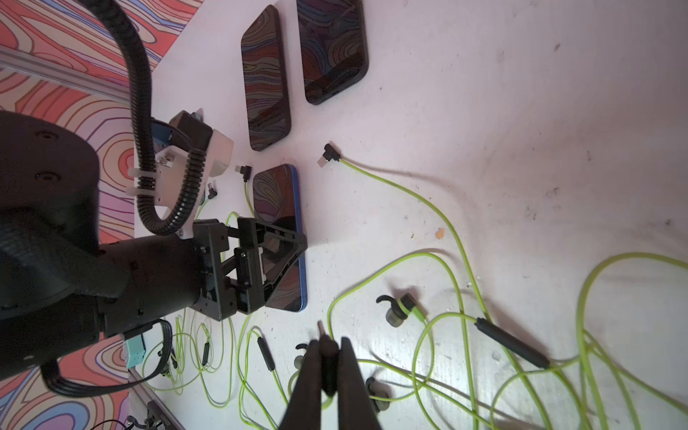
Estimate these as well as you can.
* **the held phone at pixel [278, 201] depth:** 0.275 m
* **camera distance the spot at [258, 57] minus the spot at [616, 283]:** 0.180 m
* **sensor-to-spot at [617, 358] distance:** 0.122 m
* **estimated 3D distance, the held phone at pixel [278, 201] to the spot at [616, 283]:** 0.260 m
